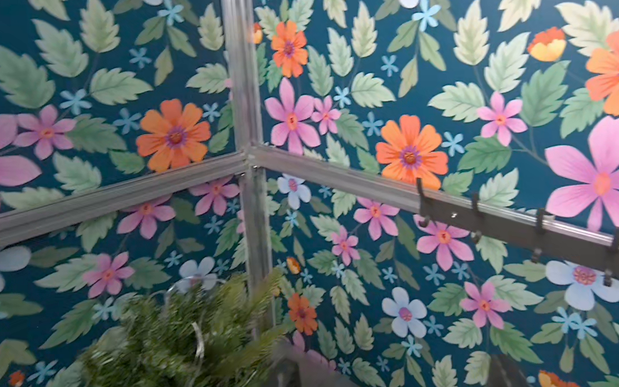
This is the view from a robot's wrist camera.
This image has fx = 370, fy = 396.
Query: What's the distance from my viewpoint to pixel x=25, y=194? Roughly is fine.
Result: 0.56 m
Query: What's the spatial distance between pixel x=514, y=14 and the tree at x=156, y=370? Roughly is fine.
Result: 0.48 m
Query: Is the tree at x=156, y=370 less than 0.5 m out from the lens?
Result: Yep
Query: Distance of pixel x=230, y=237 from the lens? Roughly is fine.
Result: 0.82 m
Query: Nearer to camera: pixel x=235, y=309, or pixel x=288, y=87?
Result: Pixel x=235, y=309
